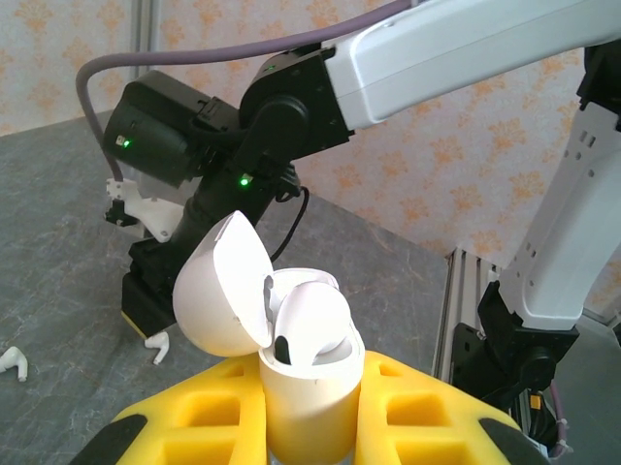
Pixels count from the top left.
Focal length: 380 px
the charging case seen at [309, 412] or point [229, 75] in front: The charging case seen at [309, 412]
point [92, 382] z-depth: 335 millimetres
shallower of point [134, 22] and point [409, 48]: Point [409, 48]
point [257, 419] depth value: 61 millimetres
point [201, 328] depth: 72 millimetres
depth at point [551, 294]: 334 millimetres
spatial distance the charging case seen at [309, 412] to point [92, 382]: 342 millimetres
